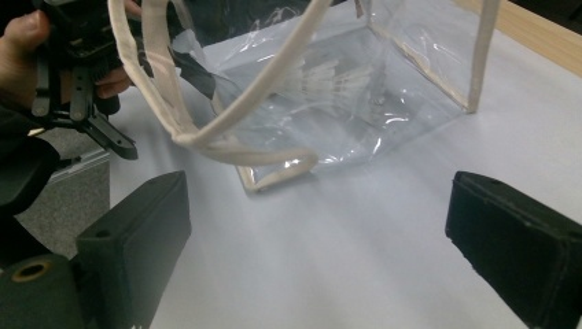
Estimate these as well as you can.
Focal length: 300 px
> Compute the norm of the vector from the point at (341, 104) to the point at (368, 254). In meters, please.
0.169 meters.
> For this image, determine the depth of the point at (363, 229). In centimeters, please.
24.7 centimeters.
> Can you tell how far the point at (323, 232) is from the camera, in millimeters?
249 millimeters.
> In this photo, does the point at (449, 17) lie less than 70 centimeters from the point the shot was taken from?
Yes.
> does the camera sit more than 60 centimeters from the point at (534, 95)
No.
